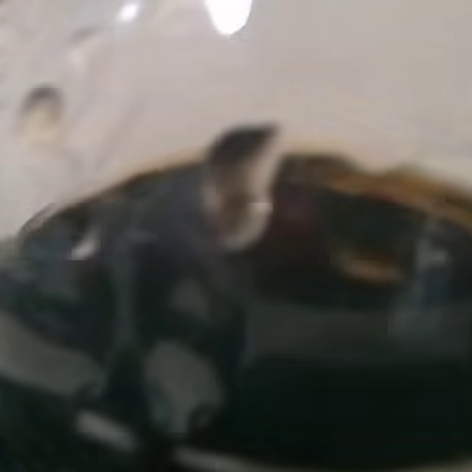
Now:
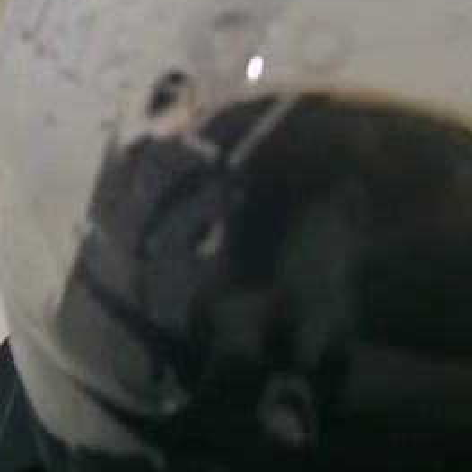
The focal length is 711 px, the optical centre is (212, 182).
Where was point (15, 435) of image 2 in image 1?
on the gripper
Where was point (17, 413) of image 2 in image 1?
on the gripper
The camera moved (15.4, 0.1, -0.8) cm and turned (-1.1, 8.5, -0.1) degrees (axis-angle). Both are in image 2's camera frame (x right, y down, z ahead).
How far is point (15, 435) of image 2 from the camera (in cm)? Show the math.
Same point in image 1: it moves with the camera, so can't triangulate
Depth by eye ≈ 6.6 cm
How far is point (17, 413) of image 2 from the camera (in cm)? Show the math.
Same point in image 1: it moves with the camera, so can't triangulate
Depth by eye ≈ 6.8 cm
